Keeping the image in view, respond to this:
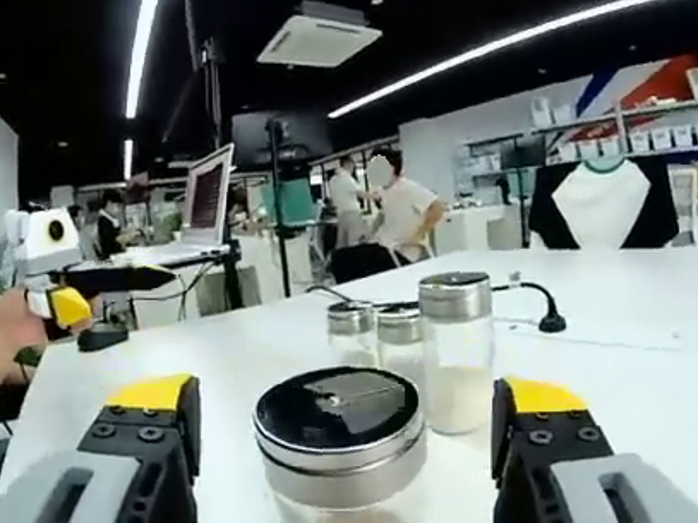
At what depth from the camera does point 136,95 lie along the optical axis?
3.383 metres

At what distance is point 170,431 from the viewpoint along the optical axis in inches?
2.74

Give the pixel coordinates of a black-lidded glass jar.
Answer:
(340,501)

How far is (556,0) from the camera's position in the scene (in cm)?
249.7

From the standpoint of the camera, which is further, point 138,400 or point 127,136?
point 127,136

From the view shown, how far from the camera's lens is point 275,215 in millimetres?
2062

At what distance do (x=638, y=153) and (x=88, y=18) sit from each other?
612.9 centimetres

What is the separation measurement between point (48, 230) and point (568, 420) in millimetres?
421

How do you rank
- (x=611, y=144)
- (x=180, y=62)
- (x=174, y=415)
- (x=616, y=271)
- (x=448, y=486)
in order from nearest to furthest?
(x=174, y=415) → (x=448, y=486) → (x=616, y=271) → (x=180, y=62) → (x=611, y=144)

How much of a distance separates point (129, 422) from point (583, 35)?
520.6 cm

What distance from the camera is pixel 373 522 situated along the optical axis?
17.8 centimetres

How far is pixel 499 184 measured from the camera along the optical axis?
4720mm

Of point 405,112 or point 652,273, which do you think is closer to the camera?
point 652,273

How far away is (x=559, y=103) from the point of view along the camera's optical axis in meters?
4.312

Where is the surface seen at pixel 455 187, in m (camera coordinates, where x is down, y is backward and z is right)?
(-1.061, -5.089, 1.567)

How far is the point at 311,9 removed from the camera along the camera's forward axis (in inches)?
97.27

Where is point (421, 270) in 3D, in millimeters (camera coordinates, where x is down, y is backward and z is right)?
(25, -952, 191)

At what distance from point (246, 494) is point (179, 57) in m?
4.065
